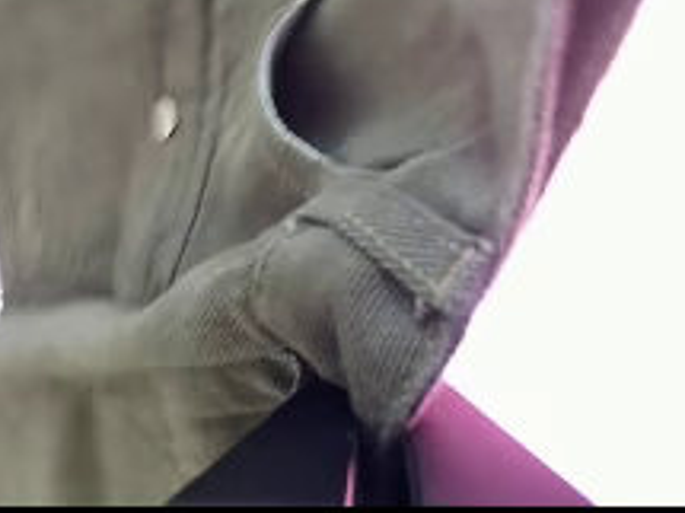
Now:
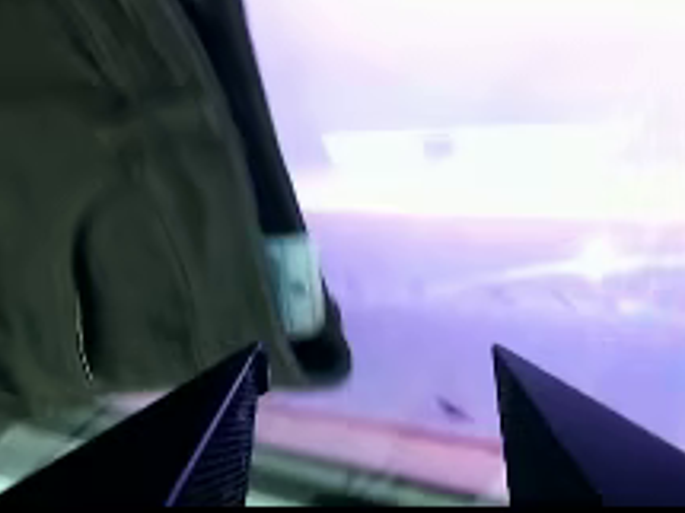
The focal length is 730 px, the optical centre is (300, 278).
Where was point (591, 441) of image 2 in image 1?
on the gripper
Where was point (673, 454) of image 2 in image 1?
on the gripper
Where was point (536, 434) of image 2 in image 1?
on the gripper
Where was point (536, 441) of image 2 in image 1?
on the gripper
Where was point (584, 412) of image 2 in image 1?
on the gripper
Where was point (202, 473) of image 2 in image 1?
on the gripper
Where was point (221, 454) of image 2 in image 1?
on the gripper
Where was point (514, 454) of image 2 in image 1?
on the gripper
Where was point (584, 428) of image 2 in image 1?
on the gripper
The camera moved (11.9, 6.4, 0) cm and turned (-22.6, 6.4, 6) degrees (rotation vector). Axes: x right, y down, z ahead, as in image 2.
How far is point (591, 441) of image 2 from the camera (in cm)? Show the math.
Same point in image 1: it moves with the camera, so can't triangulate
Depth by eye ≈ 11.8 cm
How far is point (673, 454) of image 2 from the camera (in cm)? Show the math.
Same point in image 1: it moves with the camera, so can't triangulate
Depth by eye ≈ 11.3 cm
